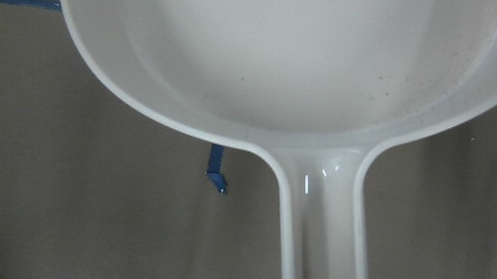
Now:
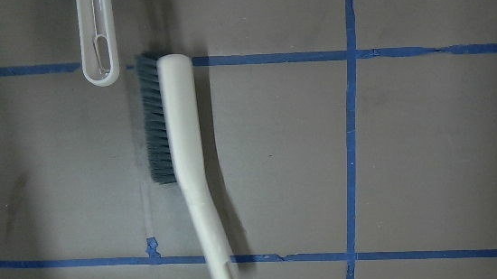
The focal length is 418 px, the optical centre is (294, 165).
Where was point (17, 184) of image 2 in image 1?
out of view
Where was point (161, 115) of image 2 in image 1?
out of view
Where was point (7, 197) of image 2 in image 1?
out of view
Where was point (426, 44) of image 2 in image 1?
out of view
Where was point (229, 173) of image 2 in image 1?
out of view
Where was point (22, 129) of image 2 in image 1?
out of view
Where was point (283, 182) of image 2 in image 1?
out of view
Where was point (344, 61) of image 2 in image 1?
out of view
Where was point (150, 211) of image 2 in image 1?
out of view
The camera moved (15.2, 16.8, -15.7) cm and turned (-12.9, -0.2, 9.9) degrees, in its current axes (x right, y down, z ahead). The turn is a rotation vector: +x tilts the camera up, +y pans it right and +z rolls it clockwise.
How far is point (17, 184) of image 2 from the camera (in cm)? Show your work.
Match in image 1: out of view, so can't triangulate
Depth ≈ 50.8 cm
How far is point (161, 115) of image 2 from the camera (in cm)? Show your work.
Match in image 1: out of view, so can't triangulate
Depth ≈ 47.7 cm
